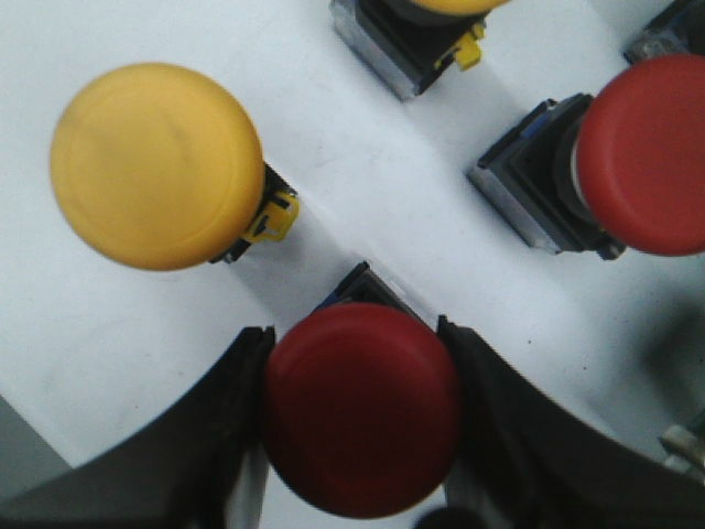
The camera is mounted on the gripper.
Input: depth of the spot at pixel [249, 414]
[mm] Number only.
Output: 95
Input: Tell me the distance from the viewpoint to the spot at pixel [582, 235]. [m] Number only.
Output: 0.140
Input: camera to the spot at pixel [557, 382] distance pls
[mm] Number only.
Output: 179
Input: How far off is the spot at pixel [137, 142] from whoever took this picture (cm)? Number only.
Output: 9.6
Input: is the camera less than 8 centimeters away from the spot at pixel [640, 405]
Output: no
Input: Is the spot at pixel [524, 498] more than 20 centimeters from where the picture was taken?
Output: no
